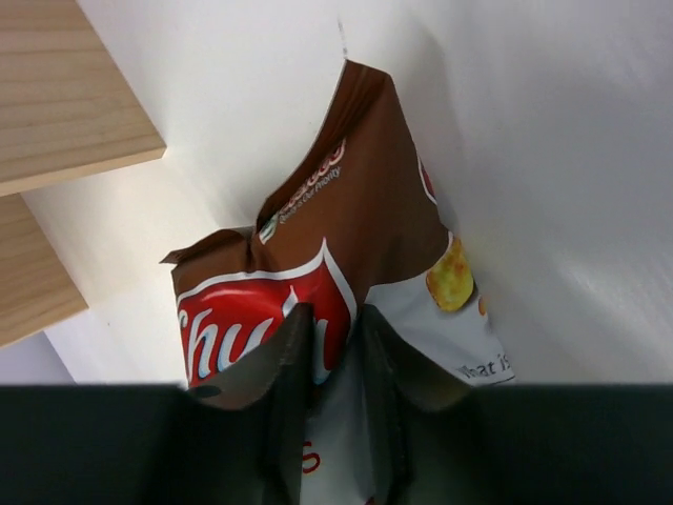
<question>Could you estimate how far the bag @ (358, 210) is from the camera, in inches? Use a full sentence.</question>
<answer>Along the camera's viewing axis, the bag @ (358, 210) is 5.1in out.</answer>
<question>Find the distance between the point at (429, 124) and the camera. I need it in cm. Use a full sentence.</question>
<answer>From the viewpoint of this photo, the point at (429, 124) is 15.7cm away.</answer>
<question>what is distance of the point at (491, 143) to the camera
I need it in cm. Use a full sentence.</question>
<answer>The camera sees the point at (491, 143) at a depth of 14.5cm.</answer>
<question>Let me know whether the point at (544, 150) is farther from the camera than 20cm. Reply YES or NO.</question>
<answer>NO.</answer>
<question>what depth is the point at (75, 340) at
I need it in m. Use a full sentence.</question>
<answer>The point at (75, 340) appears at a camera distance of 0.677m.</answer>
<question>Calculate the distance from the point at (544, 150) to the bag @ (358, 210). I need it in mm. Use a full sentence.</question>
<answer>Going straight from the point at (544, 150) to the bag @ (358, 210) covers 66mm.</answer>
